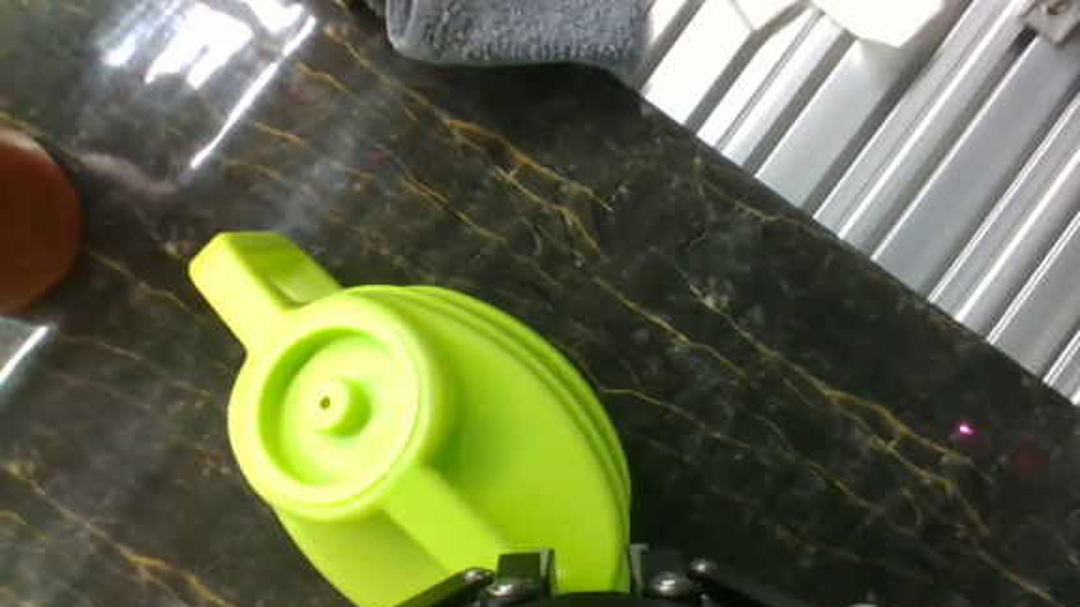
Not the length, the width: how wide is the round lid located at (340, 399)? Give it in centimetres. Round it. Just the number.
8
